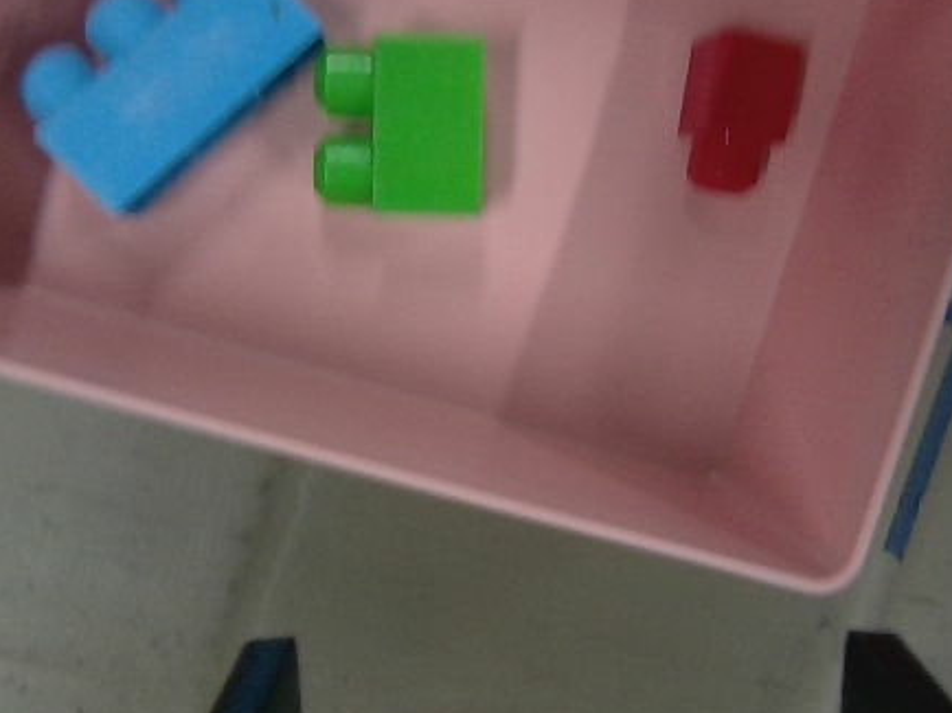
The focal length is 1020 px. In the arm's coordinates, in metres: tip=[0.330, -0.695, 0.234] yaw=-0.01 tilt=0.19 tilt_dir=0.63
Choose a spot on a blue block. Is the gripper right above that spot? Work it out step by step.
Blue block: pixel (191, 62)
Going straight down, the gripper lands at: (465, 506)
Offset right in the image ~ -0.080 m
Offset up in the image ~ 0.140 m
Image right, in the arm's axes = (cos(yaw), sin(yaw)) = (cos(-0.01), sin(-0.01)) = (1.000, -0.010)
Image up, in the arm's axes = (-sin(yaw), cos(yaw)) = (0.010, 1.000)
Move = offset right * image right + offset up * image up = -0.080 * (1.000, -0.010) + 0.140 * (0.010, 1.000) = (-0.079, 0.141) m
New position = tip + move = (0.330, -0.695) + (-0.079, 0.141) = (0.251, -0.554) m
Distance to move = sqrt((-0.079)**2 + 0.141**2) = 0.162 m
Lined up (within 0.02 m)? 0.162 >= 0.02, so no
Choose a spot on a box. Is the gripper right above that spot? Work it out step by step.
Box: pixel (635, 358)
Going straight down, the gripper lands at: (465, 506)
Offset right in the image ~ 0.080 m
Offset up in the image ~ 0.035 m
Image right, in the arm's axes = (cos(yaw), sin(yaw)) = (cos(-0.01), sin(-0.01)) = (1.000, -0.010)
Image up, in the arm's axes = (-sin(yaw), cos(yaw)) = (0.010, 1.000)
Move = offset right * image right + offset up * image up = 0.080 * (1.000, -0.010) + 0.035 * (0.010, 1.000) = (0.080, 0.034) m
New position = tip + move = (0.330, -0.695) + (0.080, 0.034) = (0.410, -0.661) m
Distance to move = sqrt(0.080**2 + 0.034**2) = 0.087 m
Lined up (within 0.02 m)? 0.087 >= 0.02, so no
